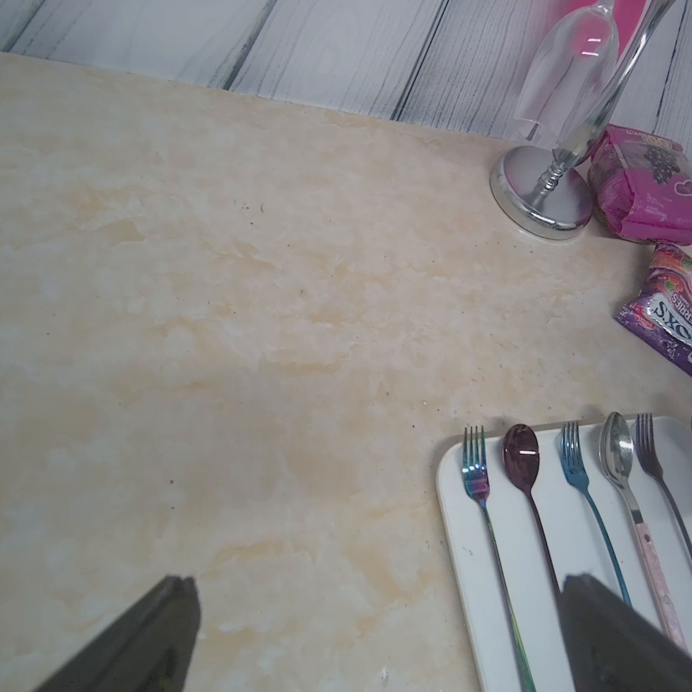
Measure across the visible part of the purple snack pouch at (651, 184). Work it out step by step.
Real span ~ 13.2 cm
Opposite edges: (602, 212), (689, 164)
Apparent span = sqrt((689 - 602)**2 + (212 - 164)**2) = 99 px
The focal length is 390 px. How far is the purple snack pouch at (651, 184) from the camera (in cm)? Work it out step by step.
Distance = focal length * real span / apparent span = 390 * 13.2 / 99 = 52.0 cm
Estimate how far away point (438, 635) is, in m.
0.272
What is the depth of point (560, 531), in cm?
32.7
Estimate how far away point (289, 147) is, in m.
0.435
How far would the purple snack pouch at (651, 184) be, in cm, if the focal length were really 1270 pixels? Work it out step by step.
Distance = focal length * real span / apparent span = 1270 * 13.2 / 99 = 169.3 cm
